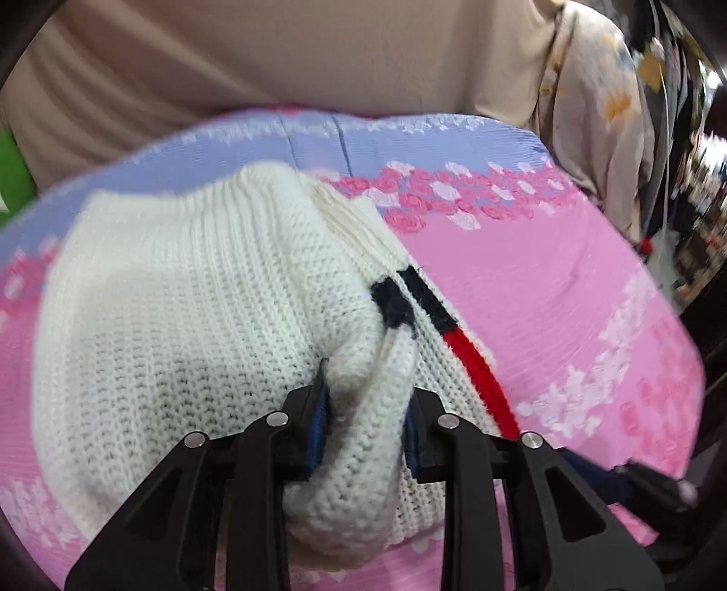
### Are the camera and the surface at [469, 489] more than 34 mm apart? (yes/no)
Yes.

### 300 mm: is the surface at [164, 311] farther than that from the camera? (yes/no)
No.

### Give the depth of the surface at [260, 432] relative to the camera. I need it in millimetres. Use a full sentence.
By my estimate, the surface at [260, 432] is 68 mm from the camera.

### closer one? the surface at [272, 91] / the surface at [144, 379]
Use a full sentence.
Of the surface at [272, 91] and the surface at [144, 379], the camera is closer to the surface at [144, 379].

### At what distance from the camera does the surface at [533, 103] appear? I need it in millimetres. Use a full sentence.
The z-distance from the camera to the surface at [533, 103] is 489 mm.

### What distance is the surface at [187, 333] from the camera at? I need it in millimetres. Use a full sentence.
The camera depth at the surface at [187, 333] is 119 mm.

